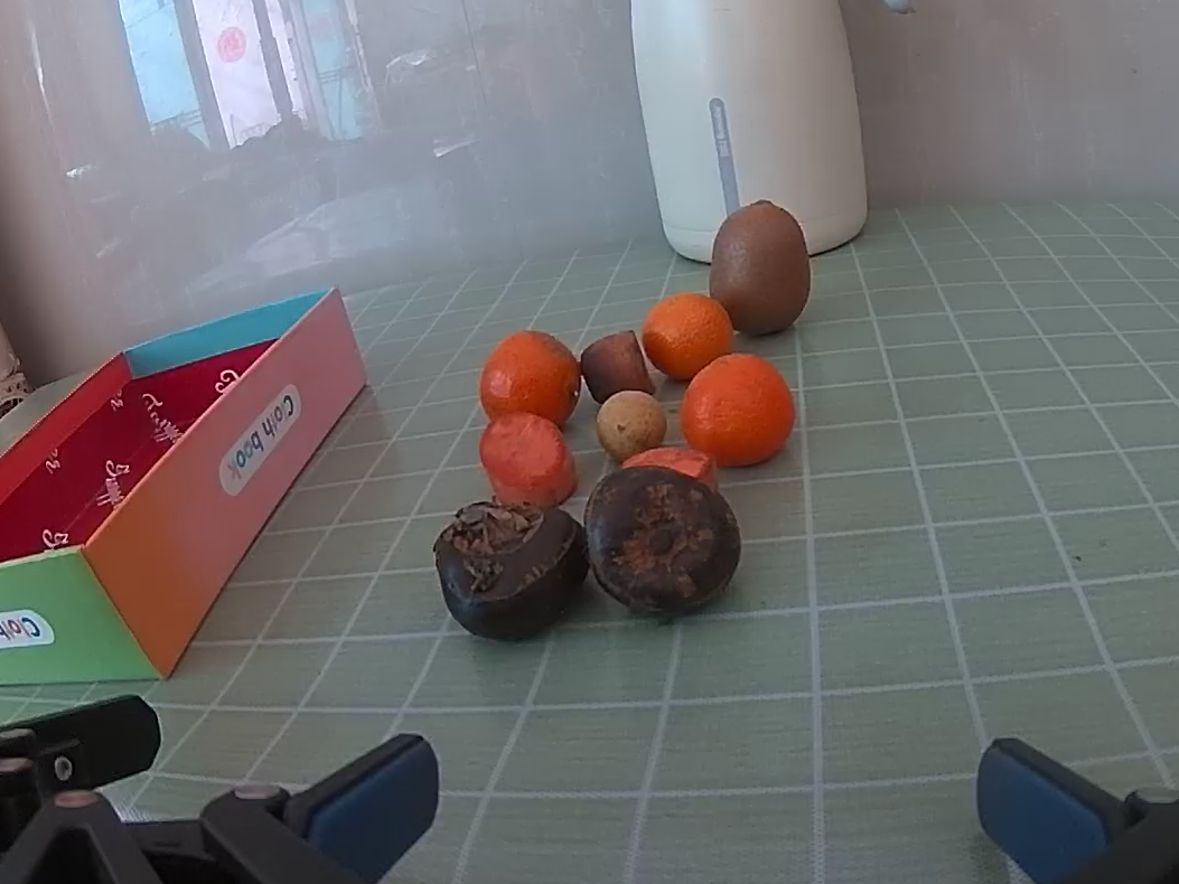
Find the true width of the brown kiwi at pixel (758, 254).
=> 45 millimeters
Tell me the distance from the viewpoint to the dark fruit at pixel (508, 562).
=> 224 millimeters
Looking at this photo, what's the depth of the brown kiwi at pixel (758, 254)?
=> 350 millimeters
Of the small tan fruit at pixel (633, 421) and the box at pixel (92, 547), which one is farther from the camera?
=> the small tan fruit
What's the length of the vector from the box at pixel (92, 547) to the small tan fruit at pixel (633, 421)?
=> 191 millimeters
